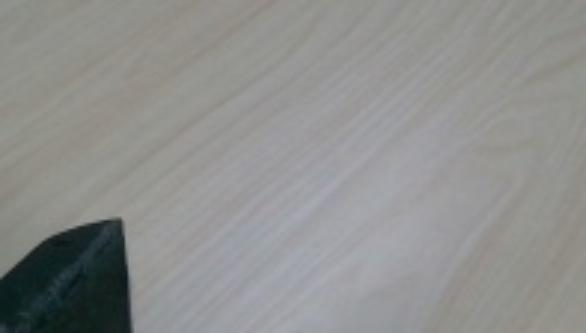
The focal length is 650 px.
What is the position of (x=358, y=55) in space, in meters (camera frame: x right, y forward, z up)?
(0.036, 0.358, 0.060)

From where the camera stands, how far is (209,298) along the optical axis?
26.6 centimetres

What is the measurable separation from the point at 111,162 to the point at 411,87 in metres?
0.157

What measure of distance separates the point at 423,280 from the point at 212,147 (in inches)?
4.73

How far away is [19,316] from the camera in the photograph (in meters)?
0.068

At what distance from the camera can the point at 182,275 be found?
0.894 feet

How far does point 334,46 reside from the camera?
1.190 ft

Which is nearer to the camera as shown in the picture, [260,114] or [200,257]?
[200,257]

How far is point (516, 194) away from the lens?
0.299m

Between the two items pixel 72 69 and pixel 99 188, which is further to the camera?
pixel 72 69

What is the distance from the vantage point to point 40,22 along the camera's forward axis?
375mm

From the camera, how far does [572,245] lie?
0.281 meters

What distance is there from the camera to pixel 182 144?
318 mm

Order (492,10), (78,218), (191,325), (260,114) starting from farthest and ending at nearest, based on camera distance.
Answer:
(492,10) > (260,114) > (78,218) > (191,325)

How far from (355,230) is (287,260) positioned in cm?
3.4

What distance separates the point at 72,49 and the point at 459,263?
235mm

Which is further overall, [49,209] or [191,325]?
[49,209]

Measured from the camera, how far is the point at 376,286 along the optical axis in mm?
269

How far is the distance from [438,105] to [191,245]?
14.6cm

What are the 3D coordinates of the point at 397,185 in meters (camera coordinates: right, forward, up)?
(0.049, 0.302, -0.009)

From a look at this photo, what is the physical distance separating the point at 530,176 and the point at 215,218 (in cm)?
15.0

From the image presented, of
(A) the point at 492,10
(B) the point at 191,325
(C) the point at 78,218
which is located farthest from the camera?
(A) the point at 492,10

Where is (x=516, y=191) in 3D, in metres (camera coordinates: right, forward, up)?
(0.105, 0.300, -0.012)
